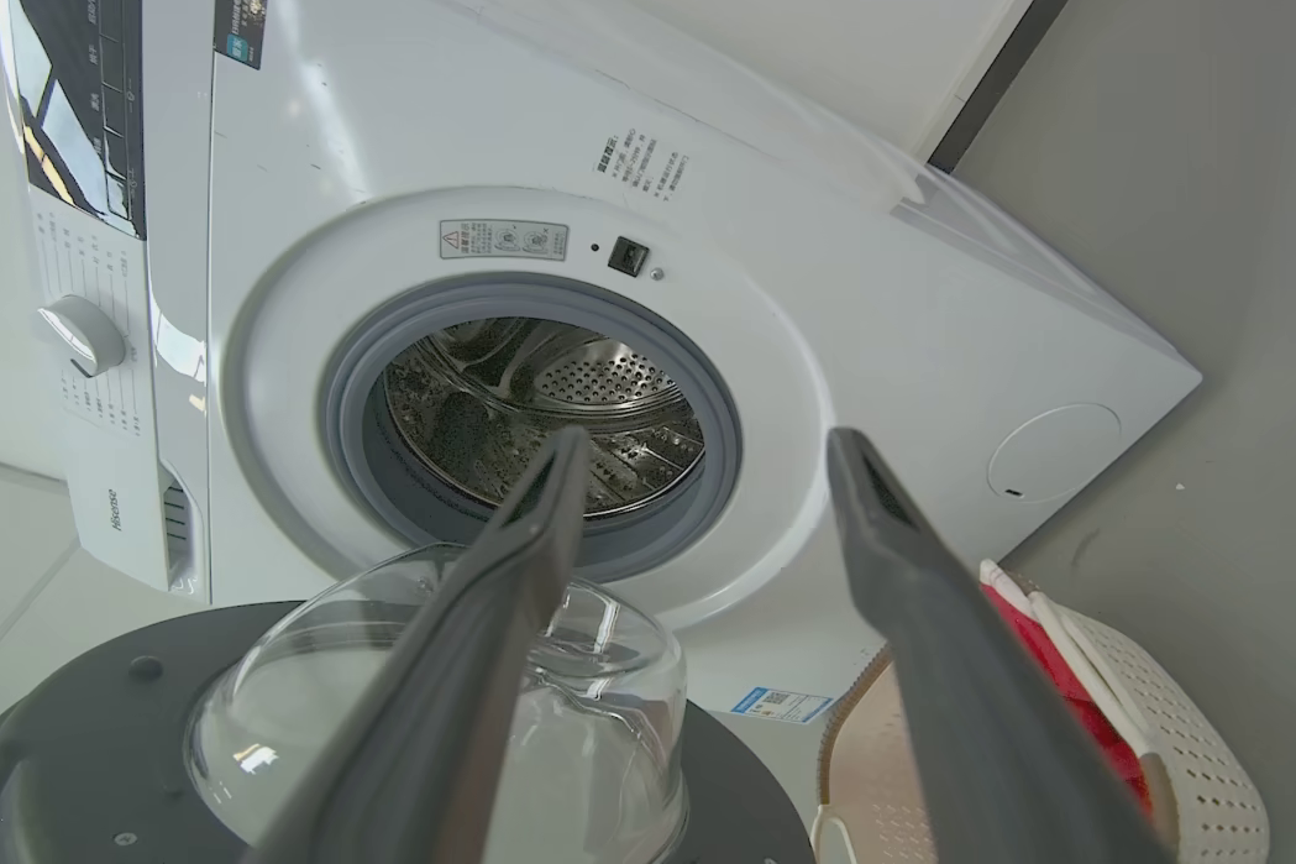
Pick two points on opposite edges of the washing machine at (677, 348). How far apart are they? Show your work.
True size ≈ 83.4 cm
Edge pixels: (29, 214), (1132, 443)
Size in pixels = sqrt((1132 - 29)^2 + (443 - 214)^2) = 1127 px
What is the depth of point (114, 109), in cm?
32.9
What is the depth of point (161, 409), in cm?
45.7
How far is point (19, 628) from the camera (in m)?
0.852
